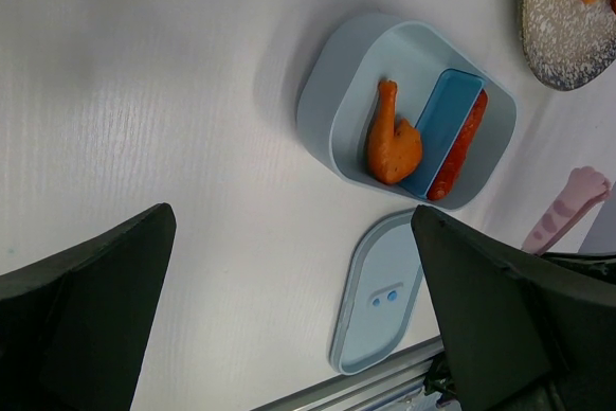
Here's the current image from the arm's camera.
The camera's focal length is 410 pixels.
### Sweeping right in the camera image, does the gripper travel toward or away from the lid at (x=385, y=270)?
Toward.

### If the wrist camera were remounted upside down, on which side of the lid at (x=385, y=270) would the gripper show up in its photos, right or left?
Right.

